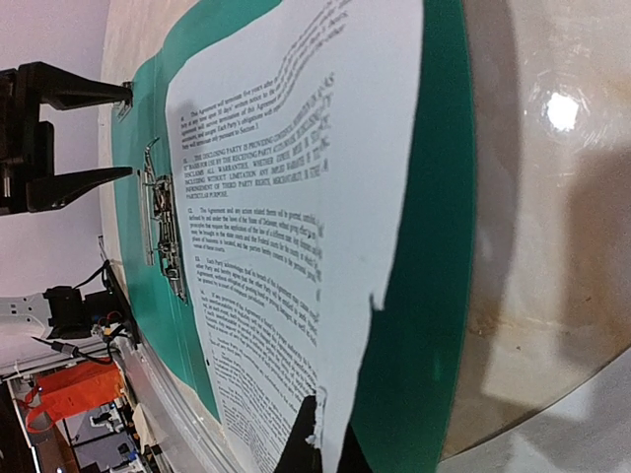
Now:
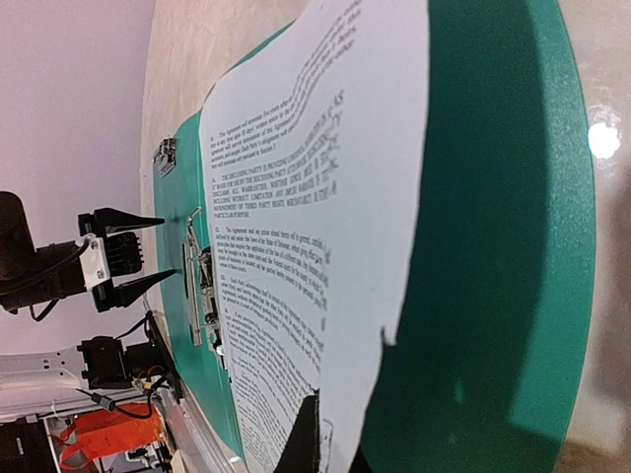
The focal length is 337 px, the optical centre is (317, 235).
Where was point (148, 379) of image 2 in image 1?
[107, 326]
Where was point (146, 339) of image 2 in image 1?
[103, 288]
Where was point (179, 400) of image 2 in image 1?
[137, 346]
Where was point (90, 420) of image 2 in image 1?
[52, 380]
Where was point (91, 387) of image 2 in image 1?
[52, 337]
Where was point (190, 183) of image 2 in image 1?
[147, 121]
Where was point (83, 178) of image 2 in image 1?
hidden
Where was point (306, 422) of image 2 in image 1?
on the gripper
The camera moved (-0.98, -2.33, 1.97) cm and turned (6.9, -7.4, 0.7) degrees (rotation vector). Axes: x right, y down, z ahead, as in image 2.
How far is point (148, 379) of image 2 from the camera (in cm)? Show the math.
Match in image 1: (107, 326)
Lens distortion: too large to triangulate
Depth ≈ 46.4 cm
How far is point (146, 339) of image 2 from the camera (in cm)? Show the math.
Match in image 1: (103, 288)
Lens distortion: too large to triangulate
Depth ≈ 71.7 cm
